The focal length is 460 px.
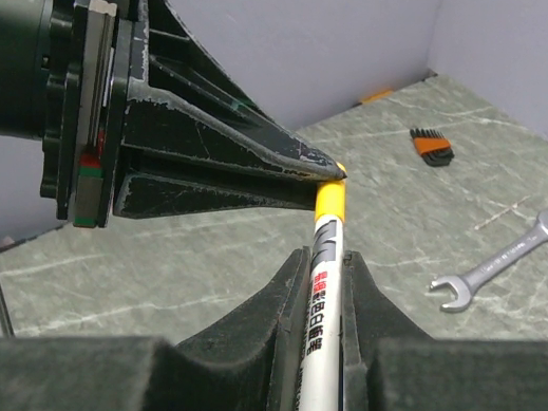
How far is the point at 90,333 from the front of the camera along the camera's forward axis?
481 millimetres

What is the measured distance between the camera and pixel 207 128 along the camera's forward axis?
155 millimetres

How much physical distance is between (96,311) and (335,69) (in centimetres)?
46.0

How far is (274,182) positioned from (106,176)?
2.26 inches

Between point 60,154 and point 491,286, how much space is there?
0.456 m

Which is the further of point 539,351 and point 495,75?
point 495,75

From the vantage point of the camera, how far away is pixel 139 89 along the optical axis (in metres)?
0.144

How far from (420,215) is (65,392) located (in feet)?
1.823

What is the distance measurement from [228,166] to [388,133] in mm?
538

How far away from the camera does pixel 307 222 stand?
0.557 m

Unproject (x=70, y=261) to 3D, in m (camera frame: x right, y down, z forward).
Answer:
(-0.221, 0.062, 0.543)

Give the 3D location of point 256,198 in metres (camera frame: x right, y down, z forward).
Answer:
(-0.006, -0.003, 0.178)

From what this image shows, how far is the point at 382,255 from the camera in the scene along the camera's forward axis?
51.6cm

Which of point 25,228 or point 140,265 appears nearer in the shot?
point 140,265

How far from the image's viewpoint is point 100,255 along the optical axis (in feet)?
1.793

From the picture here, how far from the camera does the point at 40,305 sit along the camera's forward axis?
20.00 inches

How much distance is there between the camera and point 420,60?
0.784 meters

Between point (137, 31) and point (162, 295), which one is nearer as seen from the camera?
point (137, 31)

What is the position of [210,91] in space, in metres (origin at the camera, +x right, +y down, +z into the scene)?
(-0.025, -0.046, 0.190)

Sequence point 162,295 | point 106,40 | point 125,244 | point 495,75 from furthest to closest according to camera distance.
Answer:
point 495,75
point 125,244
point 162,295
point 106,40

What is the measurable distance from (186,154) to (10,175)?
472 millimetres

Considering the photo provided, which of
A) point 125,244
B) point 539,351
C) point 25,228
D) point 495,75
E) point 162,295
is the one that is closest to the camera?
point 539,351

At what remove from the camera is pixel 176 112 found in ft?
0.488
